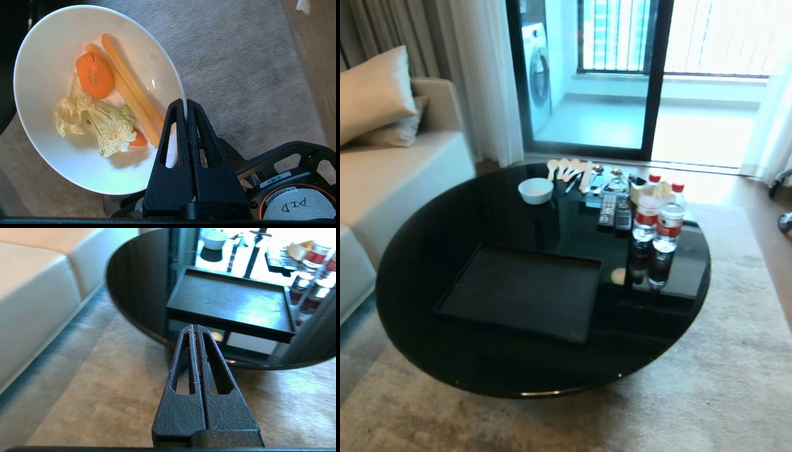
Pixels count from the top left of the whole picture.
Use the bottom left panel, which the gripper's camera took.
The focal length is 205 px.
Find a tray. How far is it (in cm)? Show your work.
Pixel: (230, 298)
Edge pixels: (172, 292), (290, 316)
Apparent span = sqrt((290 - 172)^2 + (316 - 292)^2) = 120 px
Physical span ≈ 36.4 cm
Distance = focal length * physical span / apparent span = 205 * 36.4 / 120 = 62.2 cm
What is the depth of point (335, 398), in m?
0.924
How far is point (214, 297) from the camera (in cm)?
64.5
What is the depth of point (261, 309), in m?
0.616
